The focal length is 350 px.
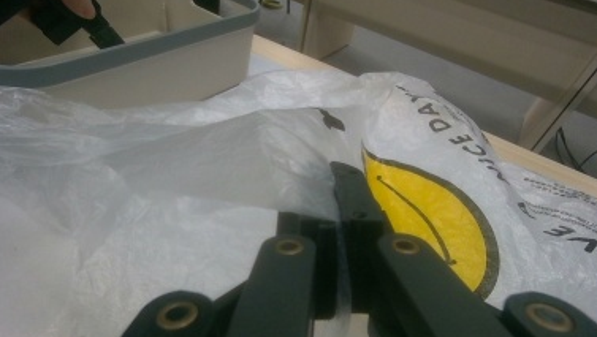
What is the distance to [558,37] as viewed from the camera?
123.1 centimetres

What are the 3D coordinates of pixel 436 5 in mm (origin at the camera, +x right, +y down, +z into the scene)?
(564, -667, 1400)

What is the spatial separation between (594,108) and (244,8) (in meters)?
1.47

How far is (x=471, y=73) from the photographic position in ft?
7.43

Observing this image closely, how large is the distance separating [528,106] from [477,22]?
1008mm

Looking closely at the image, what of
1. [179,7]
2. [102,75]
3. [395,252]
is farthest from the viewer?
[179,7]

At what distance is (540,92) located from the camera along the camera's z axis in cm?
135.6

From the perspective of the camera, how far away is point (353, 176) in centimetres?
11.5

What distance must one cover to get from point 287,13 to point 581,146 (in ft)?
5.83

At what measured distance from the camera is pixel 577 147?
5.579 ft

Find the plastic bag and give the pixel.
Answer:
(201, 159)

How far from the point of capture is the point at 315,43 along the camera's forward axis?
1.89 m

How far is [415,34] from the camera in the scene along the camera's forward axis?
1.51 meters

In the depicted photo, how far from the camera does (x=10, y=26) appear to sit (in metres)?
0.36

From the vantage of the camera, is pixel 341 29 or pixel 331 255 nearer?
pixel 331 255

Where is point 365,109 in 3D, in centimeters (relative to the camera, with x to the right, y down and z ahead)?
(5.3, -4.7, 27.6)

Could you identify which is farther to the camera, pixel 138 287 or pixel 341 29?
pixel 341 29

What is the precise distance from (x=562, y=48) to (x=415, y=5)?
566mm
